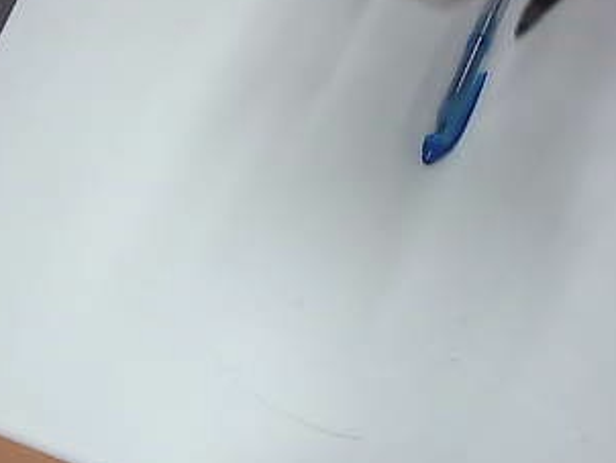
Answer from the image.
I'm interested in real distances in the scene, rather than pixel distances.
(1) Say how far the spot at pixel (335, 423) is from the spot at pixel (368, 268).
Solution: About 2.8 inches apart.
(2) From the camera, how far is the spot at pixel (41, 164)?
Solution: Its depth is about 17.4 inches.
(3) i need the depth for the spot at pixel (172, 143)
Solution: Its depth is about 17.4 inches.
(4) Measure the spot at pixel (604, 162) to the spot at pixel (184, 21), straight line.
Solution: approx 8.3 inches
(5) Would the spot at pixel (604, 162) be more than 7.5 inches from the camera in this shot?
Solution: Yes.
